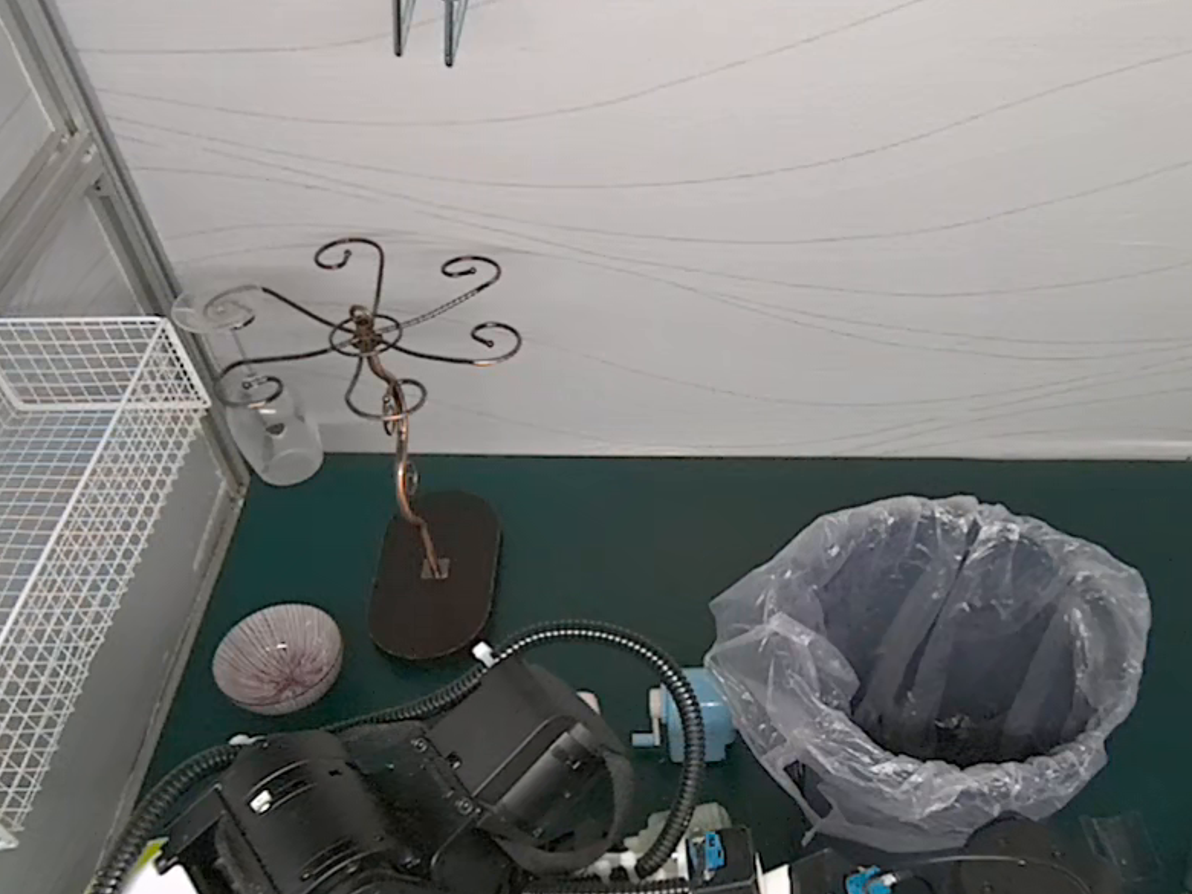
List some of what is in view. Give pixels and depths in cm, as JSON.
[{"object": "bronze mug tree stand", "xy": [439, 557], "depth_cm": 111.3}, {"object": "clear glass cup", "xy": [265, 424], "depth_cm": 98.7}, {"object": "pink patterned bowl", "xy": [274, 657], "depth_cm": 104.7}]
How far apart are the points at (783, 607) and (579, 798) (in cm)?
29.2
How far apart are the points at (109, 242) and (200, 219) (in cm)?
8.1
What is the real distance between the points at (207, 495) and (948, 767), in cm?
92.1
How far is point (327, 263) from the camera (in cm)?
93.9
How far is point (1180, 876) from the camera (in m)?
0.914
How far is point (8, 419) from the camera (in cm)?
82.2
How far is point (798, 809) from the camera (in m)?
0.753
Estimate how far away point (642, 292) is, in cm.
110.5
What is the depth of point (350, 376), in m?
0.843
